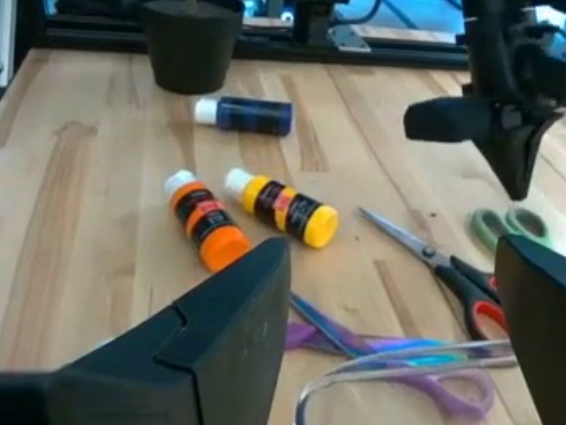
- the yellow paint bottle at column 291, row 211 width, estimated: 3 cm
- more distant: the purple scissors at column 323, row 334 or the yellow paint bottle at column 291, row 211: the yellow paint bottle
